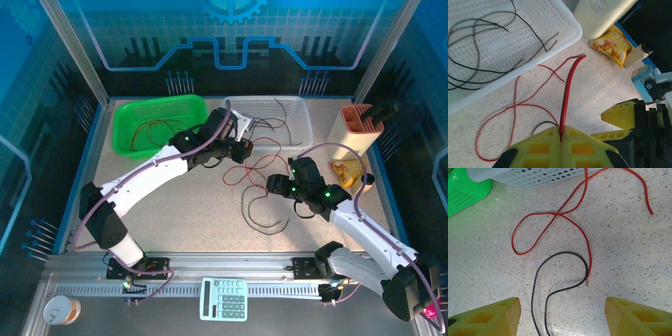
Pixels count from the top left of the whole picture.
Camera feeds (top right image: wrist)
How far off is the white basket located at (498, 84) from whoever took this picture in cm? Digits only.
23
Estimate depth: the spot at (580, 23). In cm, please. Digits only.
45
Say whether the spot at (543, 71) sits closer to the lens than the spot at (450, 126) does.
No.
Depth reading at the spot at (590, 61) in cm? Digits only.
45
Farther one, the spot at (565, 121) or the spot at (654, 156)?
spot at (565, 121)
